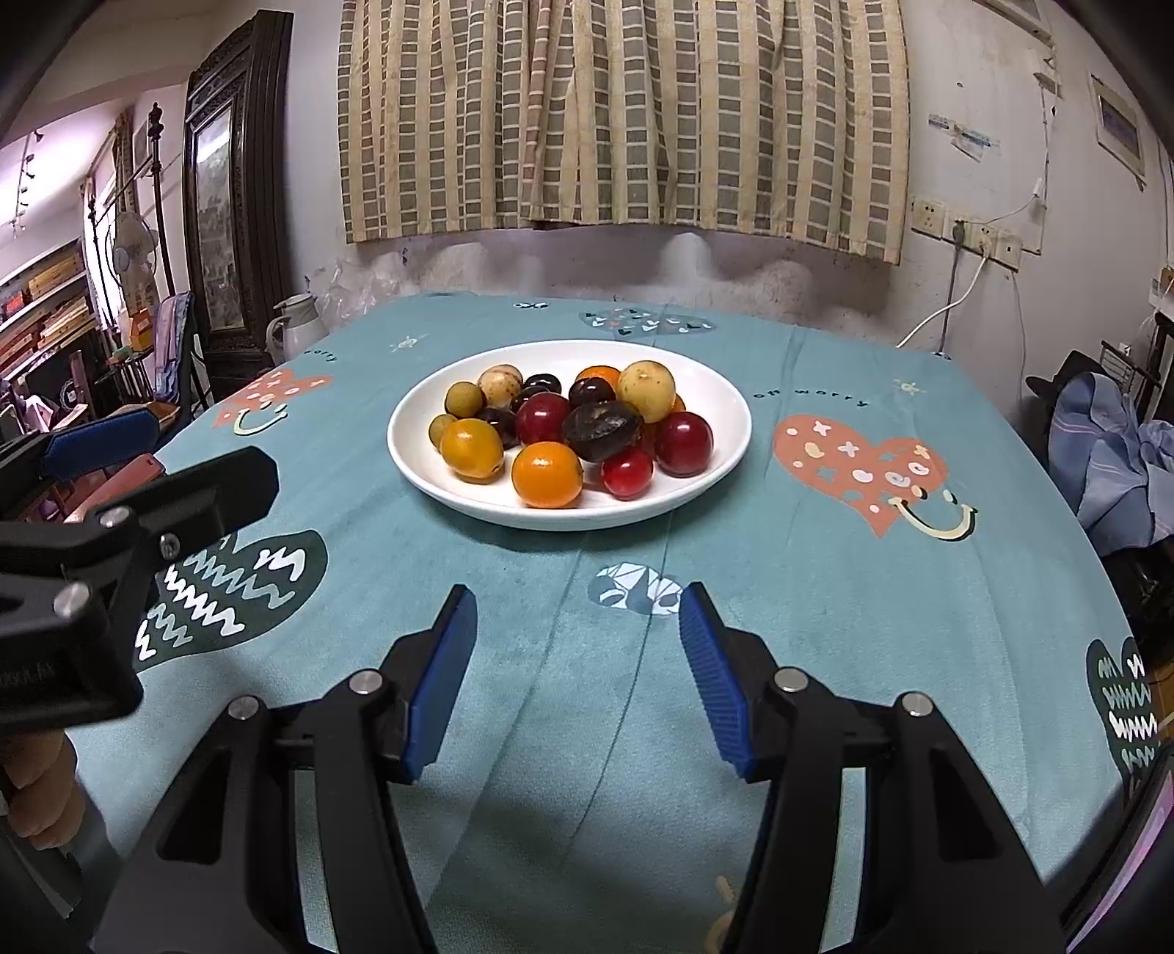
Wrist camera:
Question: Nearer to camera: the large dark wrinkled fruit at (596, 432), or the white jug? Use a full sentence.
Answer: In this photo, of the large dark wrinkled fruit at (596, 432) and the white jug, the one closer to the camera is the large dark wrinkled fruit.

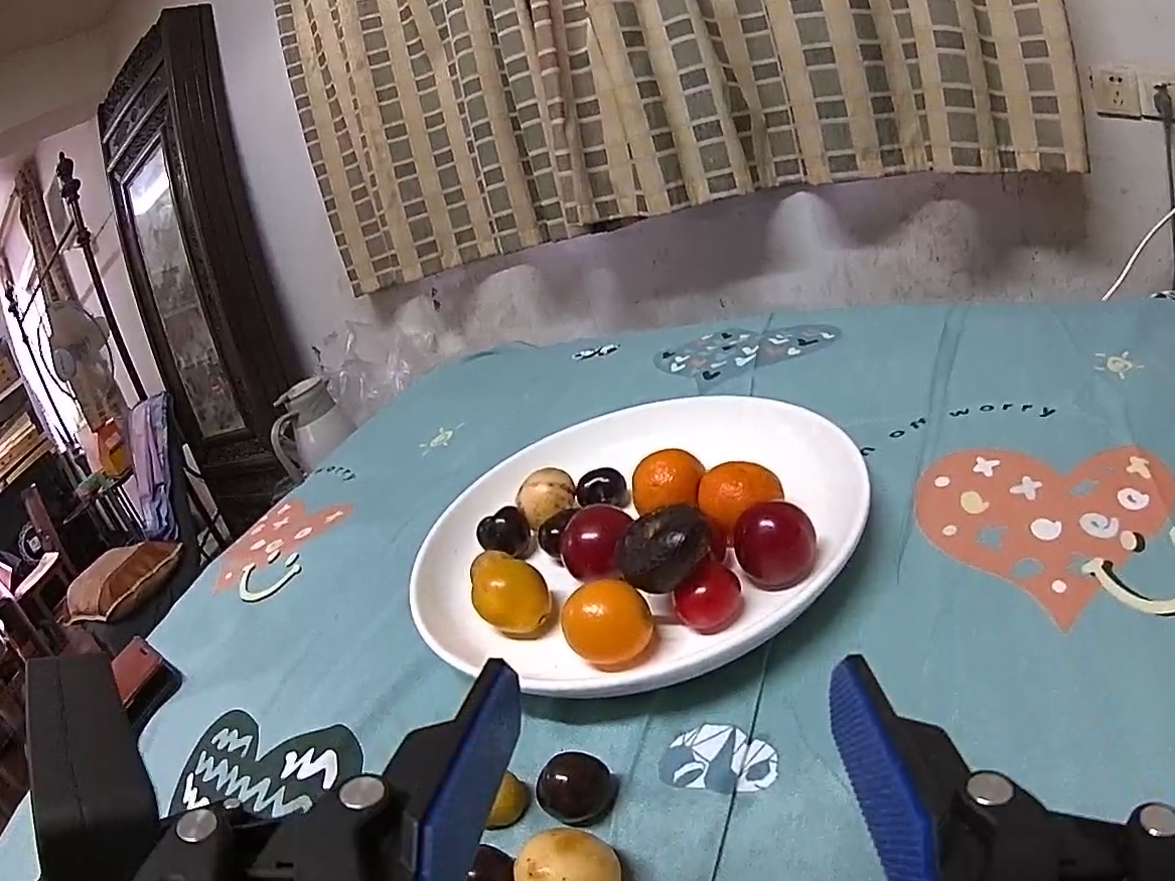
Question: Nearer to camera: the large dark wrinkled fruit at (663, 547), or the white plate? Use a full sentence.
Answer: In this photo, of the large dark wrinkled fruit at (663, 547) and the white plate, the one closer to the camera is the large dark wrinkled fruit.

